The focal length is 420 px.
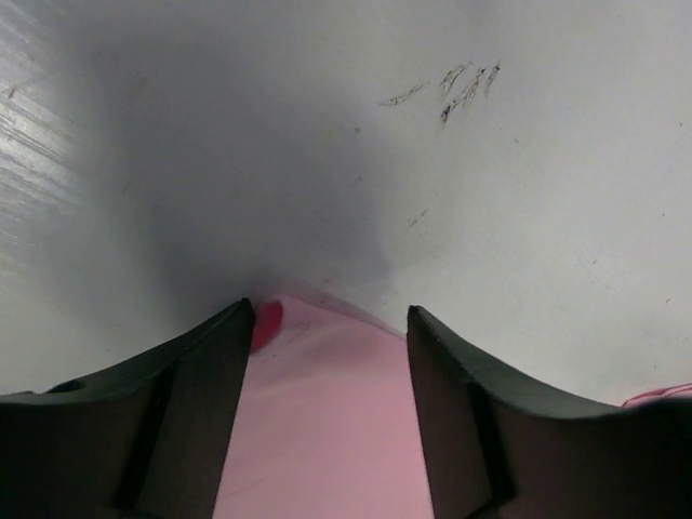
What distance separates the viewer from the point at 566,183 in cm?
17.7

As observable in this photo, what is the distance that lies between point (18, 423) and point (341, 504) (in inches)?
9.99

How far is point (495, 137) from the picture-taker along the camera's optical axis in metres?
0.150

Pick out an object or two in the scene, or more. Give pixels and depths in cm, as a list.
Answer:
- pink cloth (324, 411): 19.9 cm

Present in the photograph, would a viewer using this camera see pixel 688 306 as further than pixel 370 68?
Yes

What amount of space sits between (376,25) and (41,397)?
113 mm

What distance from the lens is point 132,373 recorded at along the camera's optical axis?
83mm

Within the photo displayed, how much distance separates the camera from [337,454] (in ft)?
0.739

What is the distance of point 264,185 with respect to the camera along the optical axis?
0.126 meters

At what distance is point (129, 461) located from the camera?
0.218 ft

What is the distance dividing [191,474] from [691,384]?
48.5 cm

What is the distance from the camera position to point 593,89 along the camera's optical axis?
15.5 centimetres

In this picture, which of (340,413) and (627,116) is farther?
(340,413)

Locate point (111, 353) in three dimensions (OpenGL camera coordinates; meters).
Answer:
(-0.076, -0.030, -0.137)

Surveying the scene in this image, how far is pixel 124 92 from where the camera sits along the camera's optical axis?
0.100m

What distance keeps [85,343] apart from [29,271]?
3.0 centimetres

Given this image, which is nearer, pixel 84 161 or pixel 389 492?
pixel 84 161

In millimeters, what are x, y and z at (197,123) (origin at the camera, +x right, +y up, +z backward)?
(-38, 36, -110)
